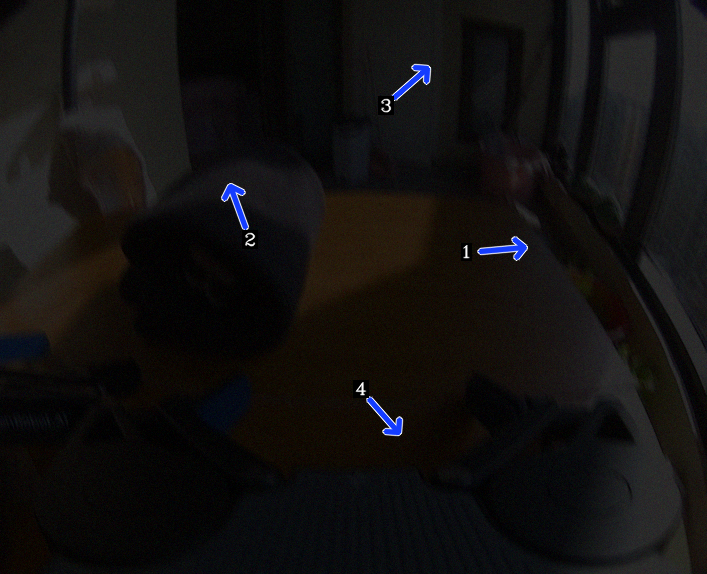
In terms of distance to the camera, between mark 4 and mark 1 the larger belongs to mark 1.
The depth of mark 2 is 15.8 cm.
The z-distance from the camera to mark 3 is 183.0 cm.
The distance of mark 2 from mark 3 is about 233.5 cm.
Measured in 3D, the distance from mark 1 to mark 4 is 21.2 cm.
